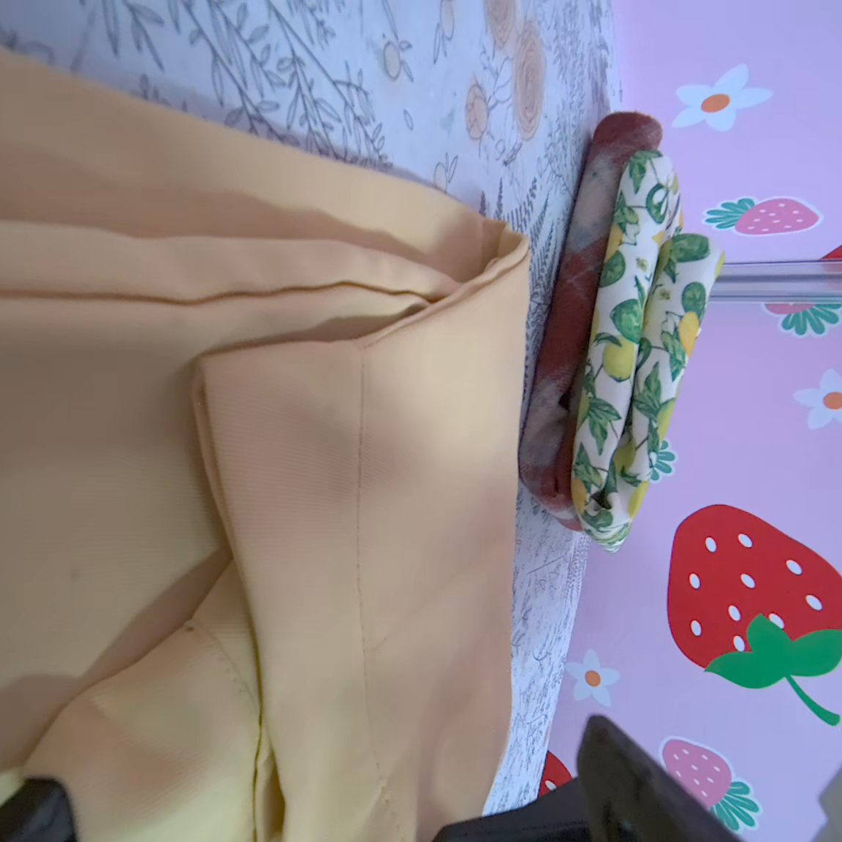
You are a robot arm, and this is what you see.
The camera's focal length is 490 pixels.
Quick check: fingertips to the cloth at (631, 132), along the approach axis, how far?
a) 25.9 cm
b) 12.5 cm
c) 6.0 cm
d) 2.9 cm
Answer: a
Relative to the gripper, how far over to the left or right is the cloth at (631, 132)?
a) right 15.9 cm
b) left 15.9 cm
Answer: a
